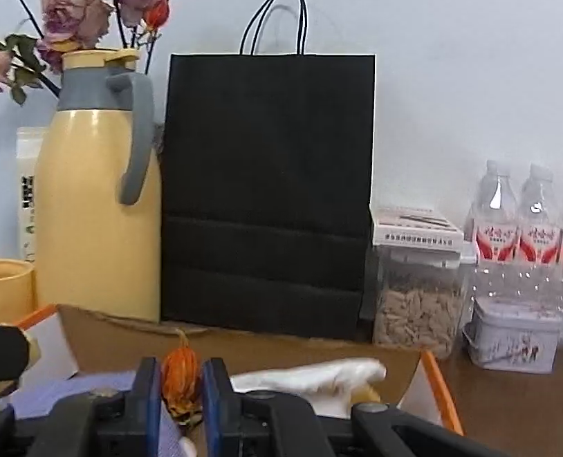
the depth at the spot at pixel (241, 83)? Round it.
23 in.
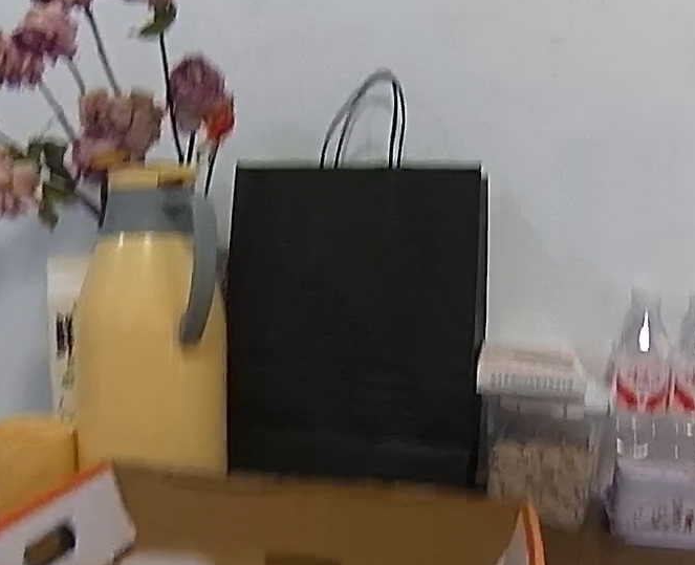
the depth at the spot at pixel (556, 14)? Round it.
31 in.
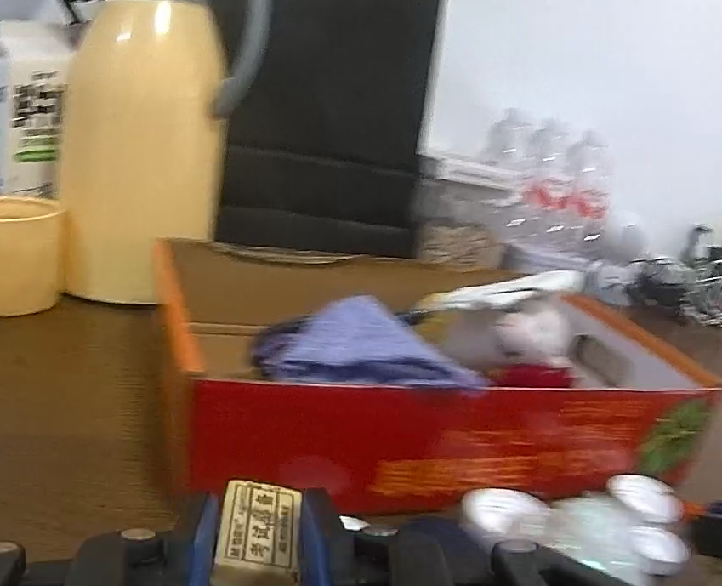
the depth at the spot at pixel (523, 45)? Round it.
31 in.
